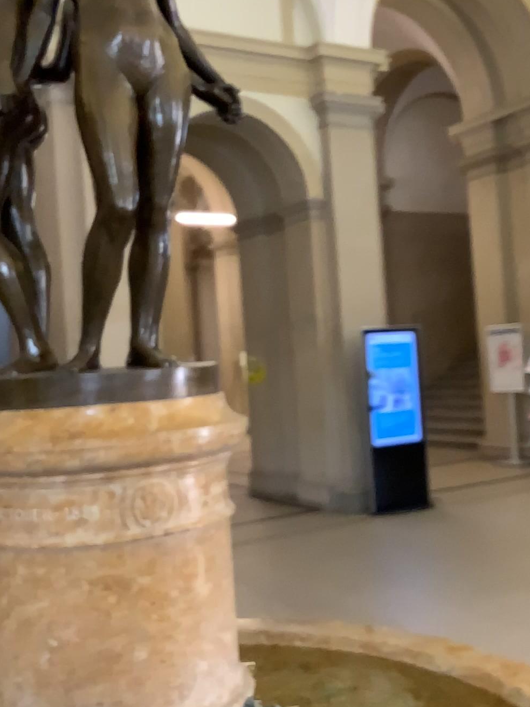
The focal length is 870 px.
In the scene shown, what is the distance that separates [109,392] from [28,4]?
2.27 ft

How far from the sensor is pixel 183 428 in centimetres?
147

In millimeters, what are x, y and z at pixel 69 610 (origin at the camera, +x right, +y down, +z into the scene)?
(-320, 422, 1448)

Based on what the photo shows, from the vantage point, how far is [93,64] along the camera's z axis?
1.47 m

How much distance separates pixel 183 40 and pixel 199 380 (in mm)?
642

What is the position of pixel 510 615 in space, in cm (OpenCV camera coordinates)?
(134, 143, 476)

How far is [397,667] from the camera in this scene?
2262mm

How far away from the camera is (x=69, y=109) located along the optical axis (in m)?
1.49

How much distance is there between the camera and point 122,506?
57.1 inches

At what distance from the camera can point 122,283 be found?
154 cm

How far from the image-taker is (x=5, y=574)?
150 centimetres

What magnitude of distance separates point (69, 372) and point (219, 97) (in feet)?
2.09

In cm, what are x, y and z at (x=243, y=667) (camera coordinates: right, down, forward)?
(-4, 59, 166)

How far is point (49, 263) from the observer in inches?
64.4

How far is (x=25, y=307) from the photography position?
1.60 meters
